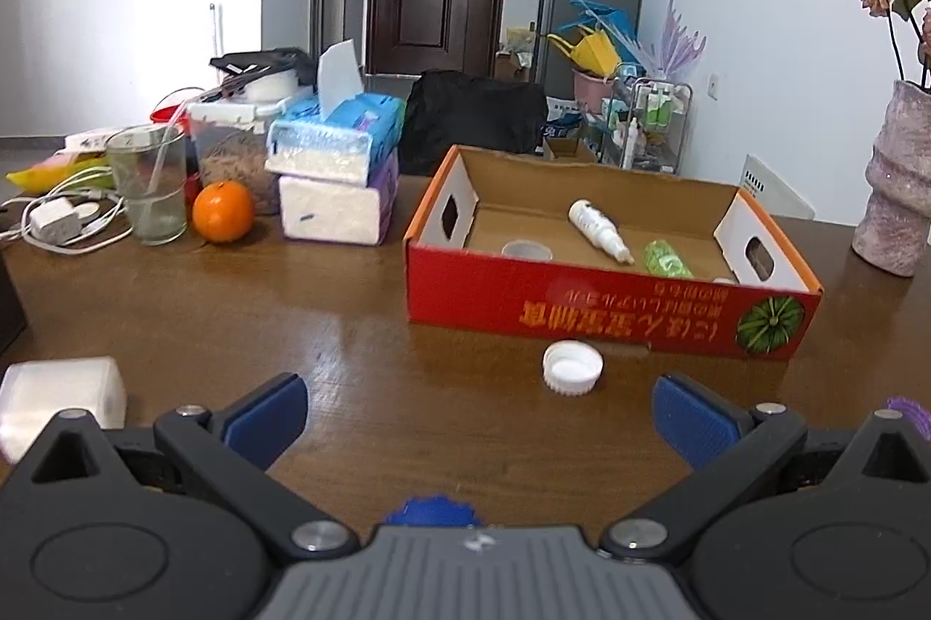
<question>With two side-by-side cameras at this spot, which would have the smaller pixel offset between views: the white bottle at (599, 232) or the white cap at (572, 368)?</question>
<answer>the white bottle</answer>
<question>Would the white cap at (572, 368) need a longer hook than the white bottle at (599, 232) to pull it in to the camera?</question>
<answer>no</answer>
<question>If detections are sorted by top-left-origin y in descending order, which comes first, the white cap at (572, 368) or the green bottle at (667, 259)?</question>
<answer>the white cap</answer>
